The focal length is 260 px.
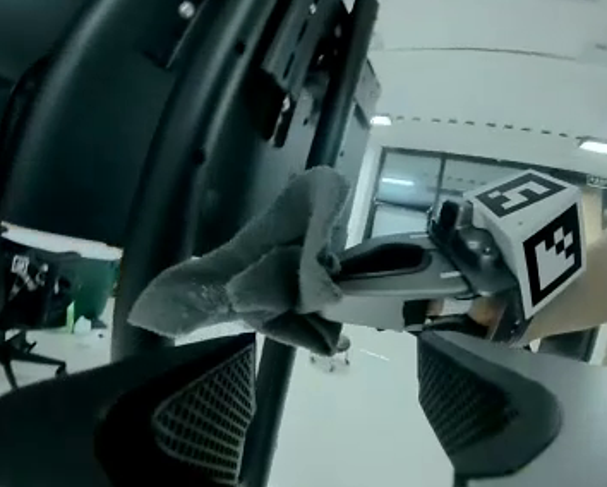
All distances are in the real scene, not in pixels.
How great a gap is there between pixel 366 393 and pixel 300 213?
86.09 inches

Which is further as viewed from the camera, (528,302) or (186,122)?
(186,122)

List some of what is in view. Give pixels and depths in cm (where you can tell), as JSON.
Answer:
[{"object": "grey cloth", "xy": [240, 273]}, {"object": "TV stand", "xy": [287, 18], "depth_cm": 25.4}]

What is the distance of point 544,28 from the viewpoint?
850 millimetres

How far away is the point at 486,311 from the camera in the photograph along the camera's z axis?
0.472 feet

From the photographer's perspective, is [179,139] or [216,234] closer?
[179,139]

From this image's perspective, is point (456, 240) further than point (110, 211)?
No

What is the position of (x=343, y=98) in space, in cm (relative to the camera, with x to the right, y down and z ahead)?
(5.7, -21.6, 34.6)

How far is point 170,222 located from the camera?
0.174 m

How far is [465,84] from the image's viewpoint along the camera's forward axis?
82.86 inches

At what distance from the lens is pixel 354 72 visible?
345 millimetres

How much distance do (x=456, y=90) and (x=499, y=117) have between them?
0.770 m

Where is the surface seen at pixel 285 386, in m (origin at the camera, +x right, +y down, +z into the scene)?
(-0.030, 0.213, 0.369)

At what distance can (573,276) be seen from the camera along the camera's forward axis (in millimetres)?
123

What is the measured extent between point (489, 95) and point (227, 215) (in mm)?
3150

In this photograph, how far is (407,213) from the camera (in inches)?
144.79

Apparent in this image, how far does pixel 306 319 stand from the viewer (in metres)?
0.171

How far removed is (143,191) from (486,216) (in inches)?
9.24
